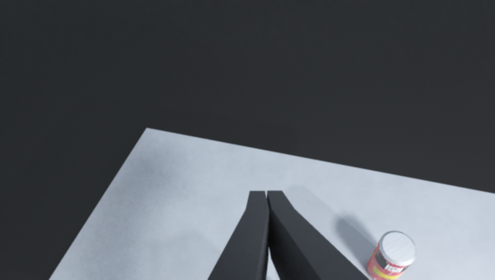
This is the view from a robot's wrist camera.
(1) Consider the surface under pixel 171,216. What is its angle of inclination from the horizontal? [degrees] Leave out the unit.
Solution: 0
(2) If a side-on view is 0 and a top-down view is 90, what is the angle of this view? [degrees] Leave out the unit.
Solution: 52
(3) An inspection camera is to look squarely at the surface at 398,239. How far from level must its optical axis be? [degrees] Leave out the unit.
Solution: 90
